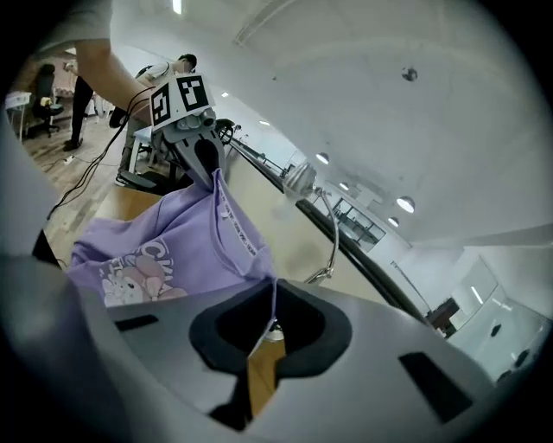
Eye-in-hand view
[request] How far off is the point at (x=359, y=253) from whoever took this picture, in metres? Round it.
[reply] about 0.33 m
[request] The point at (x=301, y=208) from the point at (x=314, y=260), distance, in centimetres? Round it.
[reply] about 19 cm
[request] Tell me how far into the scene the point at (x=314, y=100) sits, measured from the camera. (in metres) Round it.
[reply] about 2.67 m
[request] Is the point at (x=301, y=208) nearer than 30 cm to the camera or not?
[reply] no
